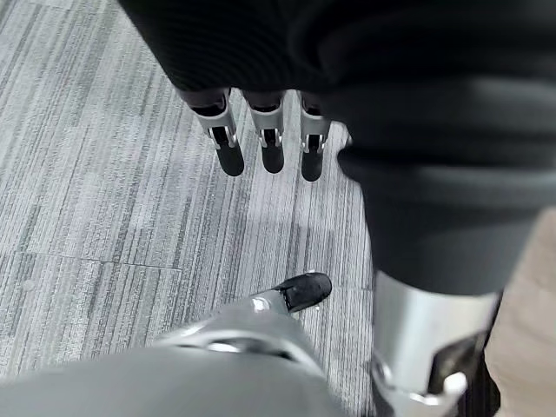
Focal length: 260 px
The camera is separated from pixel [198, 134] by 626 mm.
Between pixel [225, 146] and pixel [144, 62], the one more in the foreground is pixel [225, 146].
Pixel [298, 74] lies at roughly 70 mm from the camera.
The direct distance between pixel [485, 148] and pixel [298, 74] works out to 47 mm.
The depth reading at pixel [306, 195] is 629 mm.
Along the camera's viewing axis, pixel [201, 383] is 149 mm out.
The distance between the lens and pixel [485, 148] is 48 mm.
